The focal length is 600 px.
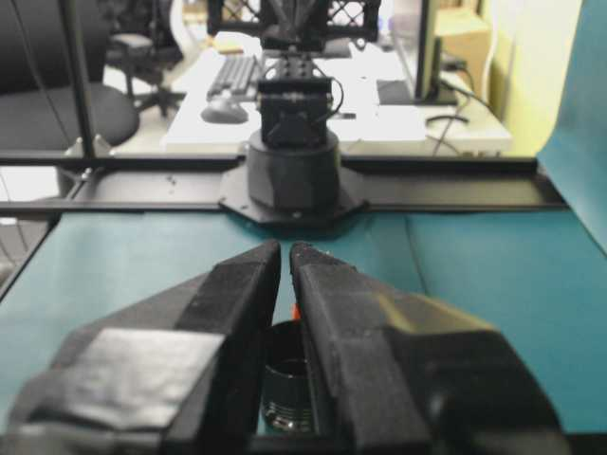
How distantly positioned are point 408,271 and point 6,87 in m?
2.178

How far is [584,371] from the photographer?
1.821 feet

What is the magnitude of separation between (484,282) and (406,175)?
1.093 feet

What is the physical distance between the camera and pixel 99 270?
70.1 cm

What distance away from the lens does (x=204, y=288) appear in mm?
88

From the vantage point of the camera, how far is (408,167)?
39.17 inches

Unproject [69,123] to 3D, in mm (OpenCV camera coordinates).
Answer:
(-882, -476, 2116)

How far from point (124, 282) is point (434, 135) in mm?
789

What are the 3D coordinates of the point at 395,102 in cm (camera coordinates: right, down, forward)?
(19.0, -36.7, 142.2)

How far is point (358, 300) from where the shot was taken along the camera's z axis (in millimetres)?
83

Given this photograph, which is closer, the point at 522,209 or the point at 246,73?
the point at 522,209

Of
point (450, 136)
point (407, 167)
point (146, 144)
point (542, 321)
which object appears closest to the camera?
point (542, 321)

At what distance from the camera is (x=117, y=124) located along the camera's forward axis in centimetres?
222.4

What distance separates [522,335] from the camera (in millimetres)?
603

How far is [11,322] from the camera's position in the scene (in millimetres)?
608

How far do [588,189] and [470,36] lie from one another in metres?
1.388

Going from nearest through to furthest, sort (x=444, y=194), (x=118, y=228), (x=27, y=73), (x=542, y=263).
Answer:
(x=542, y=263) < (x=118, y=228) < (x=444, y=194) < (x=27, y=73)

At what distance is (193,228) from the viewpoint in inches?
31.54

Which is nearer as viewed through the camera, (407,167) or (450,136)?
(407,167)

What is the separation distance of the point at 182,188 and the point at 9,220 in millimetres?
250

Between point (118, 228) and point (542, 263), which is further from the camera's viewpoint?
point (118, 228)

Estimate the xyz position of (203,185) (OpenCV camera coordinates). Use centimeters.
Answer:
(-17.7, -11.2, 94.2)

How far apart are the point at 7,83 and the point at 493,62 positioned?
6.099 ft
